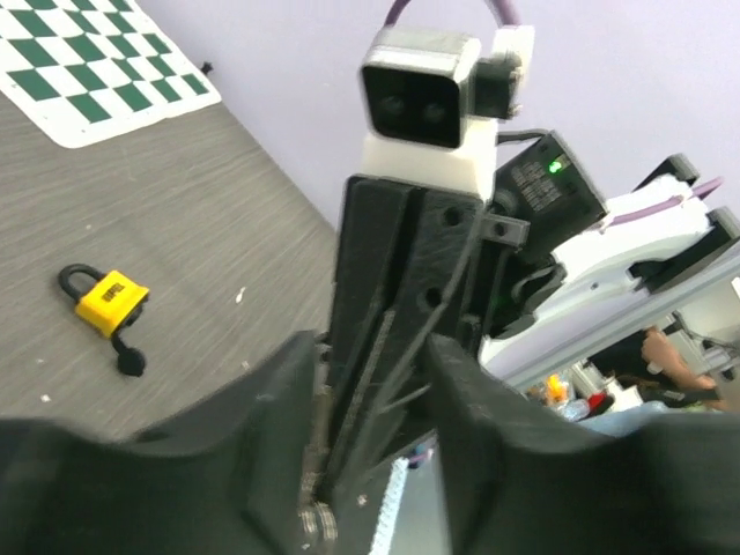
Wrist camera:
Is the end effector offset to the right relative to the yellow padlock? yes
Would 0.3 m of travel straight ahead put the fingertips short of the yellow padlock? no
